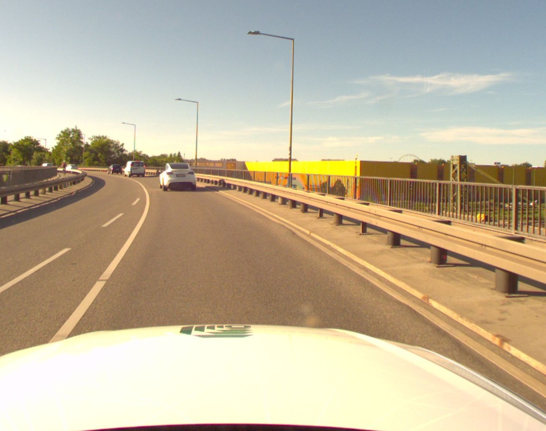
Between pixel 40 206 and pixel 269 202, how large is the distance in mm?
8522

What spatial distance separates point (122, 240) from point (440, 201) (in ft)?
25.1

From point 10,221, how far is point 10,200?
5347mm

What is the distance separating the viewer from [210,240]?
8.58 metres

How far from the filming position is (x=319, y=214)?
38.5ft

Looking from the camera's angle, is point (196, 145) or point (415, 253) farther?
point (196, 145)

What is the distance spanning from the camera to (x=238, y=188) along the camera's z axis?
23.2m

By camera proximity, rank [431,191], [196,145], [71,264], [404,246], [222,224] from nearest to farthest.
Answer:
[71,264] → [404,246] → [222,224] → [431,191] → [196,145]

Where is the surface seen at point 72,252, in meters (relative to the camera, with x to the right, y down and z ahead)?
(-3.48, 0.65, 7.22)

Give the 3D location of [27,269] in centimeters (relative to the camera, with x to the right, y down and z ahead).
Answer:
(-358, 79, 601)

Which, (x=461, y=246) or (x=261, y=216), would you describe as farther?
(x=261, y=216)

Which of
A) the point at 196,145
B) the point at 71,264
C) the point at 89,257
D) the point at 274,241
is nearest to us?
the point at 71,264

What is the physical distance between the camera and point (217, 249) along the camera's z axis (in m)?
7.58

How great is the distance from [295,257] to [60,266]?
3.58 m

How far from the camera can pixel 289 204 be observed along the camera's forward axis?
1423cm

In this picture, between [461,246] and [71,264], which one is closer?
[461,246]

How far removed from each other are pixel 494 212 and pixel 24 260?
889 cm

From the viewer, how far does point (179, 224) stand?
1056 cm

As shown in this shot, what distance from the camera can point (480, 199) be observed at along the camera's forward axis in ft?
32.5

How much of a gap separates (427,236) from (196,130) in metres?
44.4

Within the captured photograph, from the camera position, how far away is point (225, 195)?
66.6 feet

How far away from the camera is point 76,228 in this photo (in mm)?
10085

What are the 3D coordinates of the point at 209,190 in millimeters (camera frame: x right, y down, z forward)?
(-3652, -1404, 24352)
